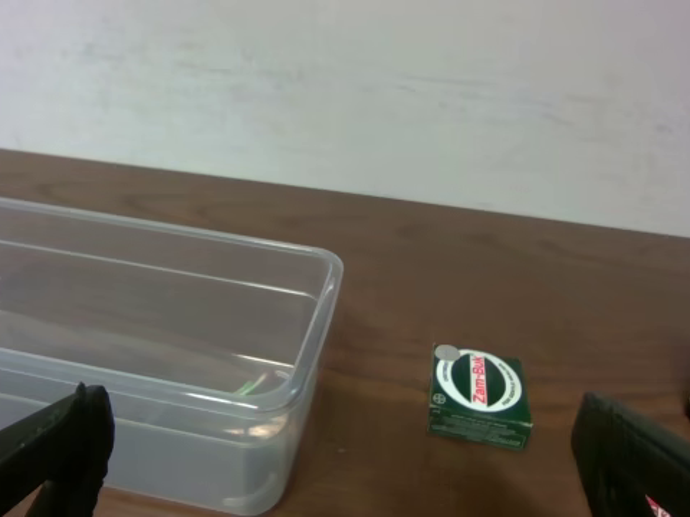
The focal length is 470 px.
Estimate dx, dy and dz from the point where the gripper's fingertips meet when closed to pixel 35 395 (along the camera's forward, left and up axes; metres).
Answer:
(0.133, 0.152, -0.033)

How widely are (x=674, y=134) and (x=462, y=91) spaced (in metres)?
0.245

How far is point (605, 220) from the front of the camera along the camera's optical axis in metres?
0.588

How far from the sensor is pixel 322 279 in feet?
0.996

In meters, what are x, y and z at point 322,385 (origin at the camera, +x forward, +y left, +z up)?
(0.329, 0.016, -0.089)

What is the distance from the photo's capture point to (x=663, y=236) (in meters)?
0.590

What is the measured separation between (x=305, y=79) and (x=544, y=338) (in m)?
0.386

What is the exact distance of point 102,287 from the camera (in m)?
0.343

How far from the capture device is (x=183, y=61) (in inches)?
22.02

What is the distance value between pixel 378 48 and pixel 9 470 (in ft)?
1.758

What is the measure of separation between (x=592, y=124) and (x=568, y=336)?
0.900ft

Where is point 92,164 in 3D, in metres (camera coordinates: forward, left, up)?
(0.633, 0.346, 0.129)

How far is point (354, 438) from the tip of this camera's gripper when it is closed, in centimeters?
21.3

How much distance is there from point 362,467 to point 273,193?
1.305 ft

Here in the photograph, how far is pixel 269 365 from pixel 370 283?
14.0 cm

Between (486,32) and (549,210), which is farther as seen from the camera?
(549,210)

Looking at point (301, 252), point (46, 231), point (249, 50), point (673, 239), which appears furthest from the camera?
point (673, 239)

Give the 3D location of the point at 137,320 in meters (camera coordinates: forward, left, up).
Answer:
(0.353, 0.158, -0.047)

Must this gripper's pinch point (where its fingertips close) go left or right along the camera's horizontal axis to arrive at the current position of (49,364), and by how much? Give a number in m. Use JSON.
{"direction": "left", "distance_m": 0.135}

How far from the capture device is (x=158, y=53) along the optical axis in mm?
558

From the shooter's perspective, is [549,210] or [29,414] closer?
[29,414]

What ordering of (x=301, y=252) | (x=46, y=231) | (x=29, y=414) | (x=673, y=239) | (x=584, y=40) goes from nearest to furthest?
(x=29, y=414) < (x=301, y=252) < (x=46, y=231) < (x=584, y=40) < (x=673, y=239)

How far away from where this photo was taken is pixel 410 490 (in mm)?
267

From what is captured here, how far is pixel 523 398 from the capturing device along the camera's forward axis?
11.72 inches

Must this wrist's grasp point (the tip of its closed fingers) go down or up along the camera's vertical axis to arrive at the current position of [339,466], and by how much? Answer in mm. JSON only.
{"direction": "down", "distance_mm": 88}

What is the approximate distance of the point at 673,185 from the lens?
21.83 inches

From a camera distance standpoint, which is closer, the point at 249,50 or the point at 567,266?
the point at 567,266
